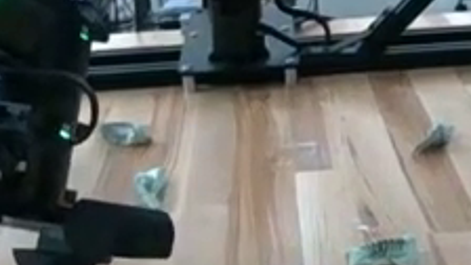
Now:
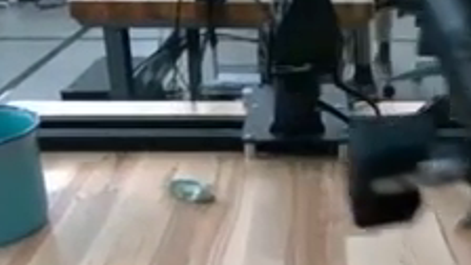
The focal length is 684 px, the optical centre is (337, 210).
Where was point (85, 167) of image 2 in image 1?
hidden
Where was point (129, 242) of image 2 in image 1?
hidden
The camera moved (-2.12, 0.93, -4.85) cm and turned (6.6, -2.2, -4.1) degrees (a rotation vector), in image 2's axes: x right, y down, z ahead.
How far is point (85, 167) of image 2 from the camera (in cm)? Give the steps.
In image 1: hidden, so can't triangulate
Depth by eye ≈ 74.6 cm
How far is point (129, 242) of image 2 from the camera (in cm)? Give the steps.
In image 1: hidden, so can't triangulate
Depth by eye ≈ 59.9 cm
